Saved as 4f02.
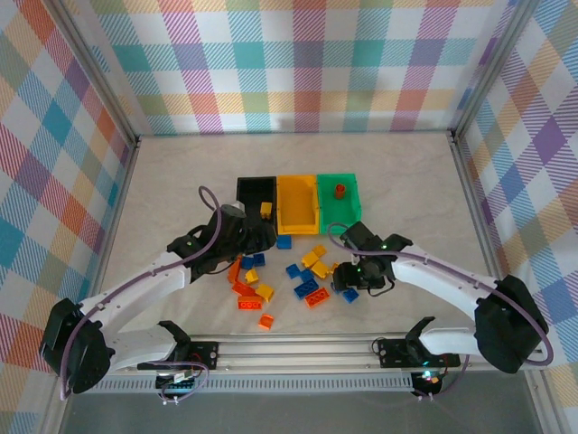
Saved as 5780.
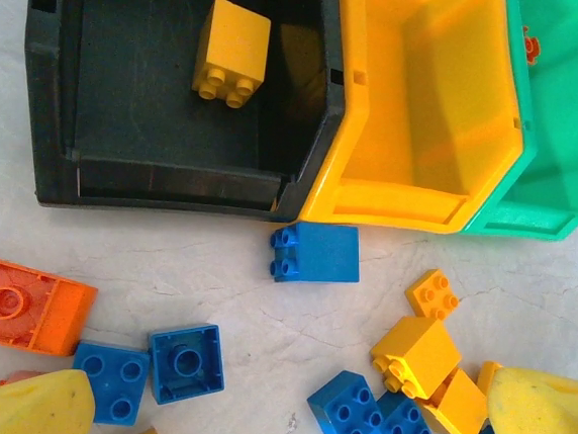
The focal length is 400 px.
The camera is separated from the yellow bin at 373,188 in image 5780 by 22 cm.
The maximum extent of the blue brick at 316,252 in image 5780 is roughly 5 cm.
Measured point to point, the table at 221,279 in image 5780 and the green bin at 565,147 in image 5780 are 29 cm apart.
